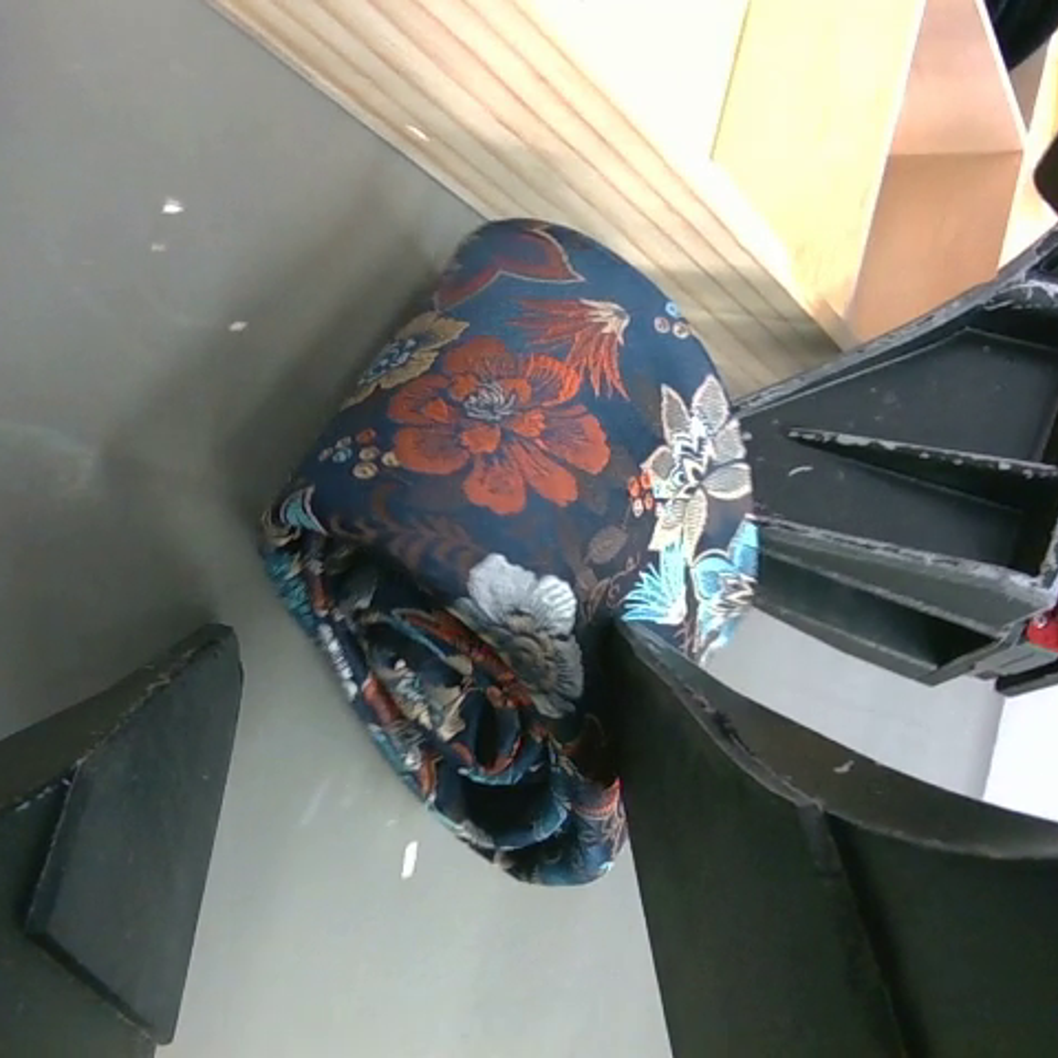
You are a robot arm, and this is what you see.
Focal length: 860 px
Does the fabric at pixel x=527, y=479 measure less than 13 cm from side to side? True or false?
true

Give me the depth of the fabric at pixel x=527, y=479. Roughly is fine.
Around 12 cm.

